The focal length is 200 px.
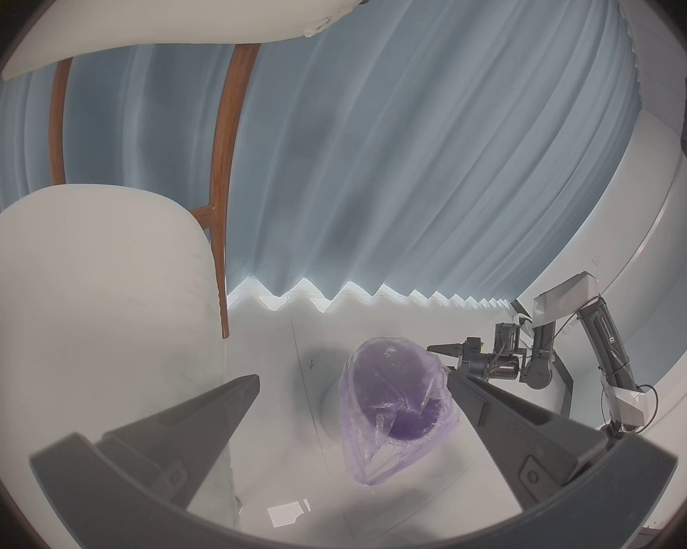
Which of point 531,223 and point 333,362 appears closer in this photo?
point 333,362

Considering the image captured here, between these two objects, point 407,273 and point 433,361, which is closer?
point 433,361

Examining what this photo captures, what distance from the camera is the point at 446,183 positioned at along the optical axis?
0.600 meters

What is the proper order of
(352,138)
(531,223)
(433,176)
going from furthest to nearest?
(531,223)
(433,176)
(352,138)

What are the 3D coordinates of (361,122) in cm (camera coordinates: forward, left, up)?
(42.5, -4.1, 37.3)

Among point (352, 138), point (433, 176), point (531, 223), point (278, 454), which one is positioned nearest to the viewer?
point (278, 454)

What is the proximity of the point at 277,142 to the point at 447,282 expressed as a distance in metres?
0.984

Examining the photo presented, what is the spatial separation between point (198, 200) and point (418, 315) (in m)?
0.985

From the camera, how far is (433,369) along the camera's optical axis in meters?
0.462

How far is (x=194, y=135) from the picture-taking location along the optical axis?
326 millimetres

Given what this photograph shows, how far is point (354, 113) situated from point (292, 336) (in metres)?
0.642

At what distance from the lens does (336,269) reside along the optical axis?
79.6cm

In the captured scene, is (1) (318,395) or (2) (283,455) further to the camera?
(1) (318,395)

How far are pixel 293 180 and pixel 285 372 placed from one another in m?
0.526

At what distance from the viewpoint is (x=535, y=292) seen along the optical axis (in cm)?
151.2

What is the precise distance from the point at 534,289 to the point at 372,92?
7.326 ft

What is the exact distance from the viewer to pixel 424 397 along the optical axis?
0.415 m

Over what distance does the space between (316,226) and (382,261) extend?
0.348 metres

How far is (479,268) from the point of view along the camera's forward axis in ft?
3.183

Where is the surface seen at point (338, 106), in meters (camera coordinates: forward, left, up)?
(0.382, 0.015, 0.386)

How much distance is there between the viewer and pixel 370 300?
900 millimetres

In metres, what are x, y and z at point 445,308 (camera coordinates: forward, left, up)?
(1.076, -0.589, -0.196)

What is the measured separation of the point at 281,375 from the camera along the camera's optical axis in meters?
0.505
